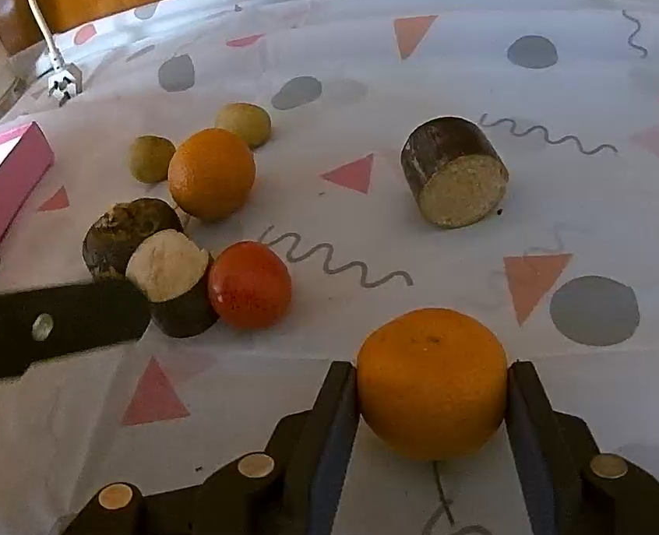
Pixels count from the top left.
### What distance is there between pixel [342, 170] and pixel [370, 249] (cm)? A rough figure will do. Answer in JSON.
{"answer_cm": 5}

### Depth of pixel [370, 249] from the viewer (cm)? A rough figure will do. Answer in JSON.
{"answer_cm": 18}

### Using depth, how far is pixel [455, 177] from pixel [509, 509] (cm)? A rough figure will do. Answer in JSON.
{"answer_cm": 11}

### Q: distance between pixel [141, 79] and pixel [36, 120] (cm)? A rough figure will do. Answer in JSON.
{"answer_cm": 10}

